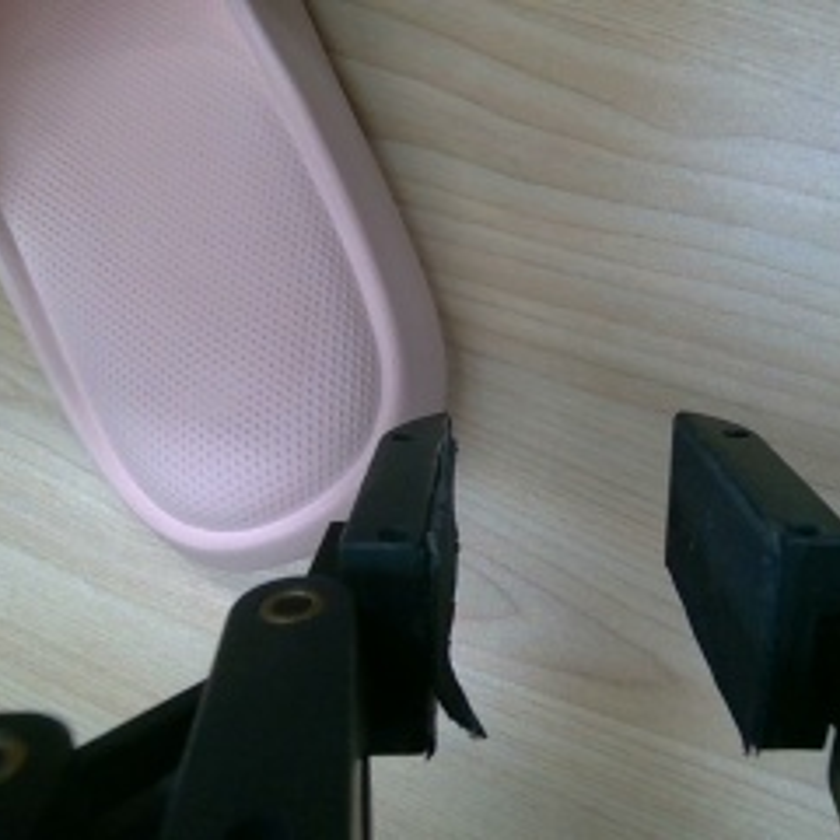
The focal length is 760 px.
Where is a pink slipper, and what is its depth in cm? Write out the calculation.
Pixel: (131, 131)
Edge pixels: (12, 295), (318, 44)
Apparent span = √((318 − 12)² + (295 − 44)²) = 396 px
Physical span ≈ 9.2 cm
Depth = focal length × physical span ÷ apparent span = 760 × 9.2 ÷ 396 = 17.7 cm
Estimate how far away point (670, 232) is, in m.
0.184
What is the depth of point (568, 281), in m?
0.187
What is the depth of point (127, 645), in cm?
19.6
